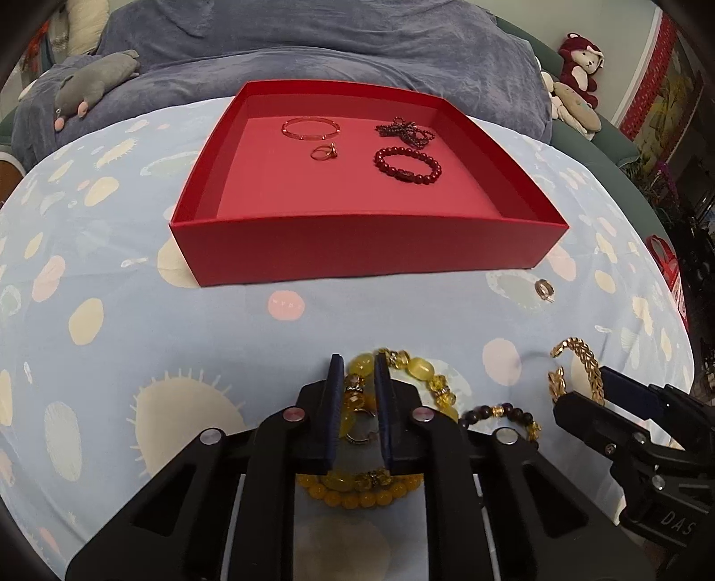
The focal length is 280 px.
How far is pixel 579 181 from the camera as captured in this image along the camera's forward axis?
371 mm

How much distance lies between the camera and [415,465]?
0.065 meters

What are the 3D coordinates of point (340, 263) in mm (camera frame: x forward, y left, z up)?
(143, 9, 14)

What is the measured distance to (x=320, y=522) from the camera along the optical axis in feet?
0.283

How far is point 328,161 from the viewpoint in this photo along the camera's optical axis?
22.2 cm

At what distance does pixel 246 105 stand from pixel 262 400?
0.957ft

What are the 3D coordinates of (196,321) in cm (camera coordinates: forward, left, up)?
(12.7, 8.5, -1.6)

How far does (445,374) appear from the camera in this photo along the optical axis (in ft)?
0.443

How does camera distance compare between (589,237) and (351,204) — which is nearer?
(351,204)

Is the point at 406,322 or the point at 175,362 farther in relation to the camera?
the point at 406,322

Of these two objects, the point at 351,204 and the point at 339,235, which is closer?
the point at 339,235

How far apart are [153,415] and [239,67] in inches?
36.11

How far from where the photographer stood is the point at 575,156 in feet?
2.606

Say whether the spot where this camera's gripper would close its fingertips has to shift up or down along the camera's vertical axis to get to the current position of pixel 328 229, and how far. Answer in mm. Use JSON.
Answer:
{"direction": "up", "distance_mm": 62}

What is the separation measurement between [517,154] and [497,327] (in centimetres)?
33.9

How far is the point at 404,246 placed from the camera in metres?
0.140

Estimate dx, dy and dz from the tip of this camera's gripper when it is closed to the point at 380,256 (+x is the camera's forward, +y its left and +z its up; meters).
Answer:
(0.014, -0.012, 0.053)

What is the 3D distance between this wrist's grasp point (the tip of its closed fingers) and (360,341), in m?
0.012

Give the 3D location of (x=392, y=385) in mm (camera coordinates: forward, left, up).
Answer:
(96, -13, -35)

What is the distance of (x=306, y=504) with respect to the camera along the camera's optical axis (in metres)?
0.090

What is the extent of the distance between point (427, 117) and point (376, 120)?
0.230 ft

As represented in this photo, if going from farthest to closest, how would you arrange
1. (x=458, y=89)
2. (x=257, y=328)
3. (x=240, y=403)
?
(x=458, y=89)
(x=257, y=328)
(x=240, y=403)

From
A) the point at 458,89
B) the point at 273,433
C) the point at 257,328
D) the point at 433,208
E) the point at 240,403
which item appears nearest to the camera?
the point at 273,433

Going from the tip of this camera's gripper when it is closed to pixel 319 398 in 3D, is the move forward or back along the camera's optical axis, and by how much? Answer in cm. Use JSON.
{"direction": "back", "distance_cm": 4.1}

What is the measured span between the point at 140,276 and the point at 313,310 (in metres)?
0.116

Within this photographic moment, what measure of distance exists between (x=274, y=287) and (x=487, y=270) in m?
0.143

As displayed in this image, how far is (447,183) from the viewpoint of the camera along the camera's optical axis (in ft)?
0.771
